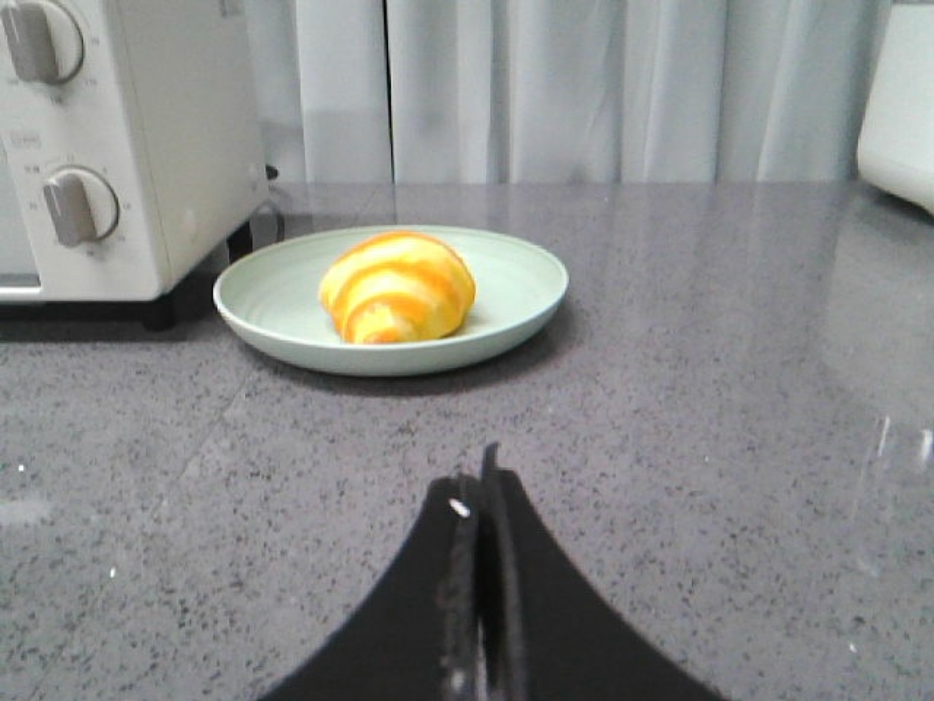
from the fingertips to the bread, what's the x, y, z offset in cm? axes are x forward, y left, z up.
(23.5, 3.4, 5.5)
